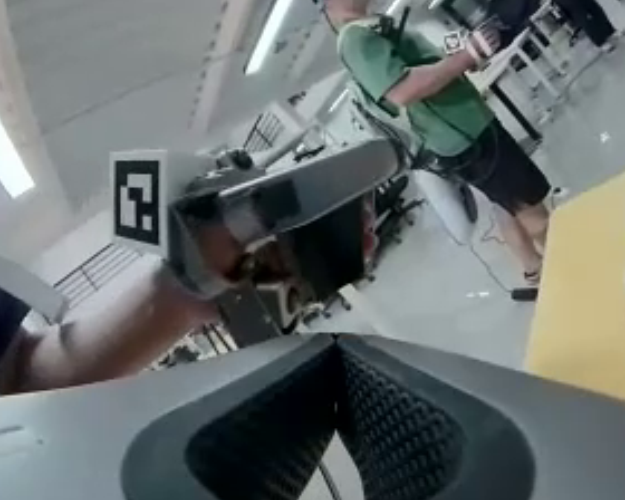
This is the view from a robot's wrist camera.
Query: Check if the point at column 235, row 77 is closer to camera than the point at column 155, row 61. Reply YES or NO.
Result: NO.
Query: Check if the point at column 235, row 34 is closer to camera than the point at column 90, row 85. Reply YES or NO.
Result: NO.
Query: Check if the point at column 25, row 217 is closer to camera than the point at column 70, row 68. Reply YES or NO.
Result: NO.
Query: How far back from the lens is the point at column 458, row 12?
Result: 3.73 metres.
